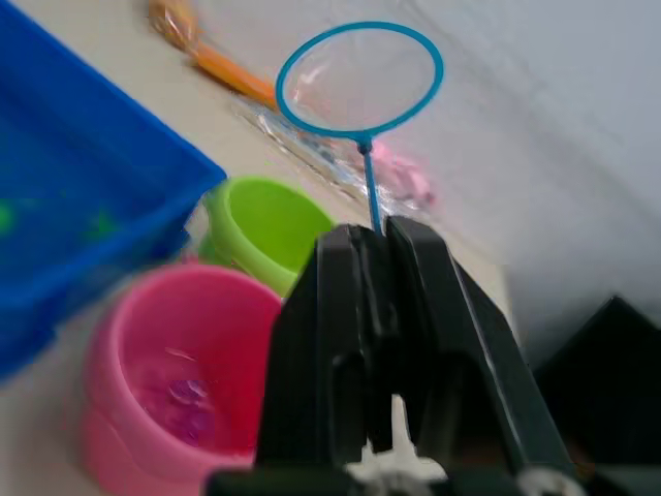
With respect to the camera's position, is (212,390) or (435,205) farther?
(435,205)

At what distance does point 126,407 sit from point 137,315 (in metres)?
0.06

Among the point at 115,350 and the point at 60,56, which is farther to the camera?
the point at 60,56

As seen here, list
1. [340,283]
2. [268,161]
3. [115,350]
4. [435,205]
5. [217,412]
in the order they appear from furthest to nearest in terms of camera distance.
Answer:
[435,205], [268,161], [217,412], [115,350], [340,283]

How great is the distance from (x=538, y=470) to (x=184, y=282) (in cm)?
18.8

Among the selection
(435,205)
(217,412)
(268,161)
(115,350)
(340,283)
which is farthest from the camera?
(435,205)

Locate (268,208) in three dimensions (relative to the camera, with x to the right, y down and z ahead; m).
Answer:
(-0.050, -0.029, 0.324)

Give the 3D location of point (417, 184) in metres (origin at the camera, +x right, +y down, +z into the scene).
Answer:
(0.158, -0.109, 0.733)

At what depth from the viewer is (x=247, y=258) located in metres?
0.26

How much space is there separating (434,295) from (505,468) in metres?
0.03

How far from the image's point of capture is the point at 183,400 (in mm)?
231

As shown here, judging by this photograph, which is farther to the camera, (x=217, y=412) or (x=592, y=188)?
(x=592, y=188)

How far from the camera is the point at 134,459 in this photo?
0.17 metres

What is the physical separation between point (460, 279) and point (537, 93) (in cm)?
72.4

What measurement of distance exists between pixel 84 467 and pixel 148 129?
237 mm

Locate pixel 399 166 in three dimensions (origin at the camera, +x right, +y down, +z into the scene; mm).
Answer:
(122, -138, 719)

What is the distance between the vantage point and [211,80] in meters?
0.63

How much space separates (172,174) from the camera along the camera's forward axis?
0.33 meters

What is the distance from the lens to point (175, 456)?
5.99 inches

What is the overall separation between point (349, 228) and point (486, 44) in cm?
68.6

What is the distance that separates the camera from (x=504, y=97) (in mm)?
673

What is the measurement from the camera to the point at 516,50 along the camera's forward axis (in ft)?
2.10

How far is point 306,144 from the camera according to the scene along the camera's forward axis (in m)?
0.64
